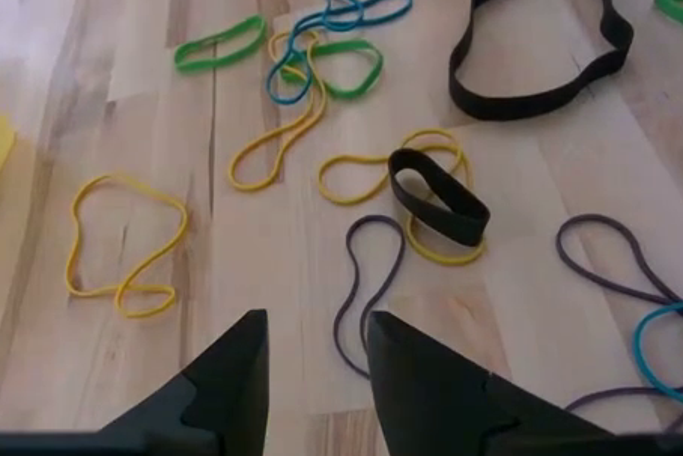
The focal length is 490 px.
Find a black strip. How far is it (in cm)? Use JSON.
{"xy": [459, 221], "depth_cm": 21.6}
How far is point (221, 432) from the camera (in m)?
0.058
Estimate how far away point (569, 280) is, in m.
0.206
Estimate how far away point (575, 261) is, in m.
0.209
